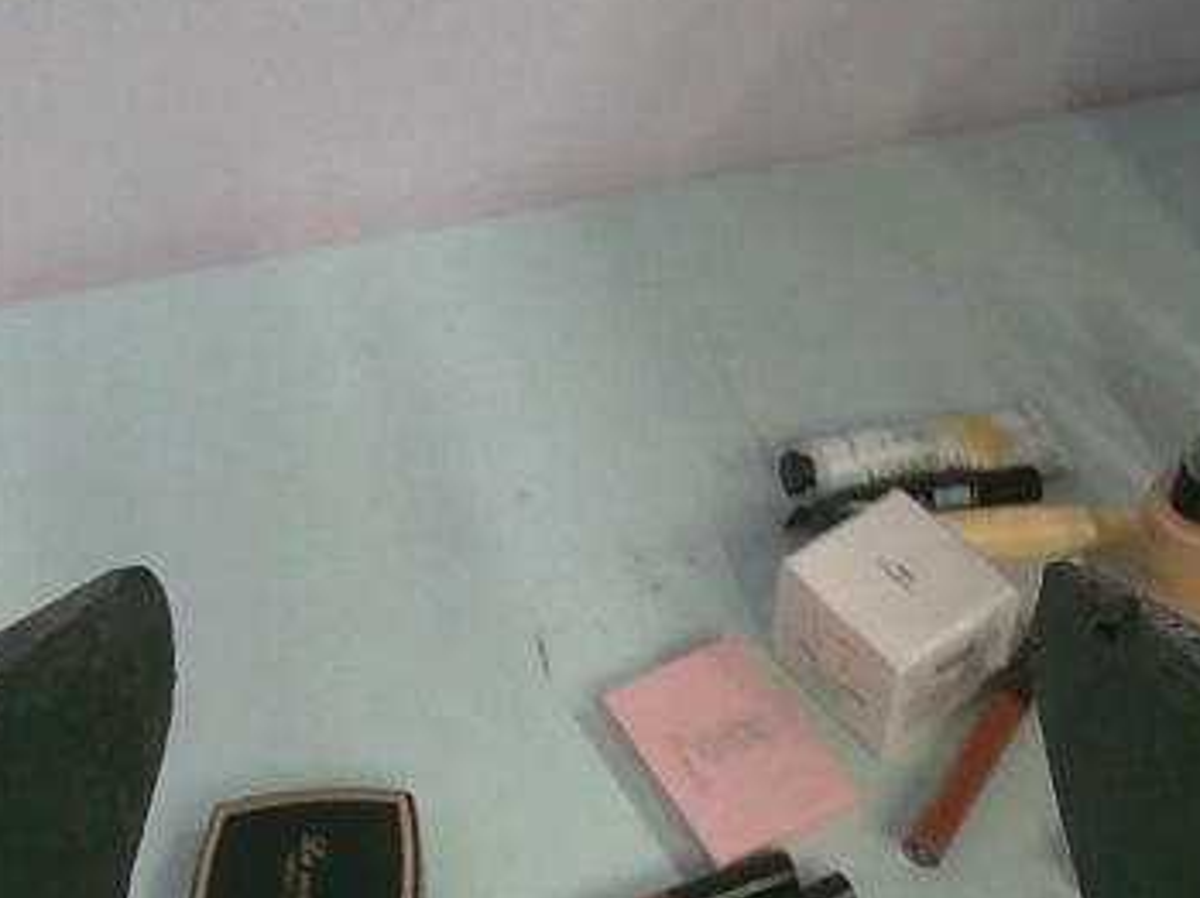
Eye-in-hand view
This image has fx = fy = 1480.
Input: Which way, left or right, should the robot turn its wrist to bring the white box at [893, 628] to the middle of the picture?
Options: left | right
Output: right
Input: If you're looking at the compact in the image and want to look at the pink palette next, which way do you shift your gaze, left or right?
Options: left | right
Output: right
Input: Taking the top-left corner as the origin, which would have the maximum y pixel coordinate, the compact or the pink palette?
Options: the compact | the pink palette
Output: the compact
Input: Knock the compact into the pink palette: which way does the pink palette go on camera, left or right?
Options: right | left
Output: right
